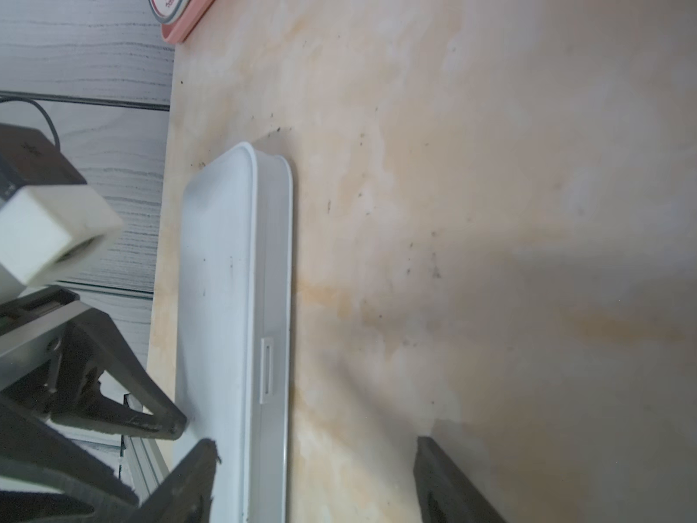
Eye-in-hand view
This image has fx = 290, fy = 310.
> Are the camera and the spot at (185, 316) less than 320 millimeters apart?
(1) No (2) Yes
(2)
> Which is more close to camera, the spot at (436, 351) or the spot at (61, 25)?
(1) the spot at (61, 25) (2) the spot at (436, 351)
(2)
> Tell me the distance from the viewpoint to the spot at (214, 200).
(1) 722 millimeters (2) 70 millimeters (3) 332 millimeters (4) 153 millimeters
(4)
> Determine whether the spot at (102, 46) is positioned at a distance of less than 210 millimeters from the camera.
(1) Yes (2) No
(2)
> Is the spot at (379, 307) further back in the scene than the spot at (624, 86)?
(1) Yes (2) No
(1)
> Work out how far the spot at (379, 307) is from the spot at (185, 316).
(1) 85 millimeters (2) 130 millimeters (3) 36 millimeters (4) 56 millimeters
(2)
